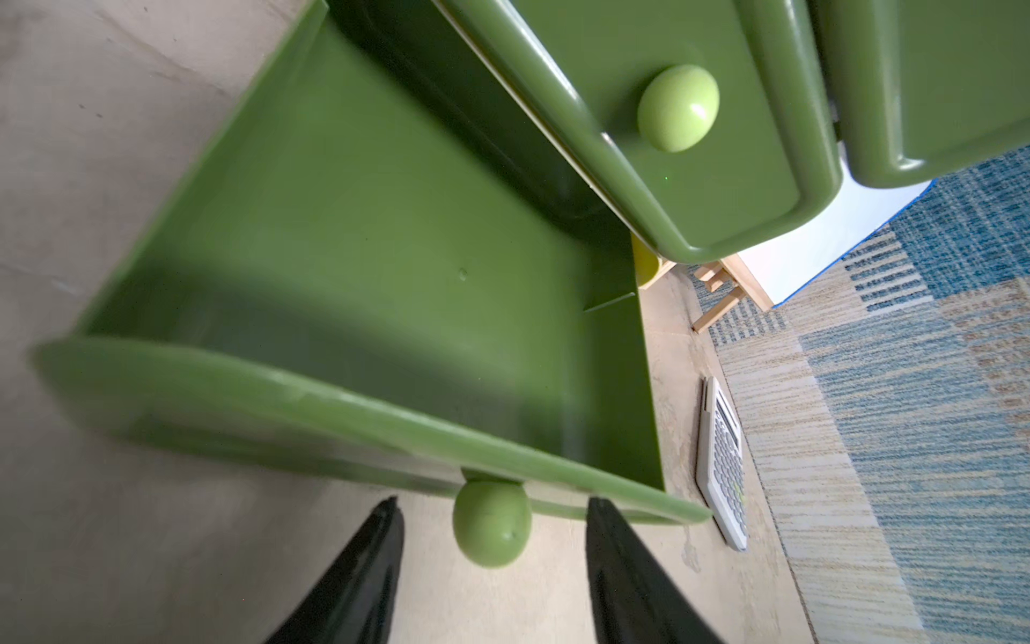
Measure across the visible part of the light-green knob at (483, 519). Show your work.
Physical span ≈ 2.2 cm
Edges: (452, 512), (531, 532)
Span in the image = sqrt((531 - 452)^2 + (532 - 512)^2) = 81 px
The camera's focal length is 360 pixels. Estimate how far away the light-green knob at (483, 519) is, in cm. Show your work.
Depth = focal length * physical span / span in the image = 360 * 2.2 / 81 = 9.8 cm
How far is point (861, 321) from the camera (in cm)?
49.9
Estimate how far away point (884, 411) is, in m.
0.47
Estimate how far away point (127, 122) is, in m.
0.10
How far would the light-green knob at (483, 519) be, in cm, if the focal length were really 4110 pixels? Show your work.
Depth = focal length * physical span / span in the image = 4110 * 2.2 / 81 = 111.6 cm
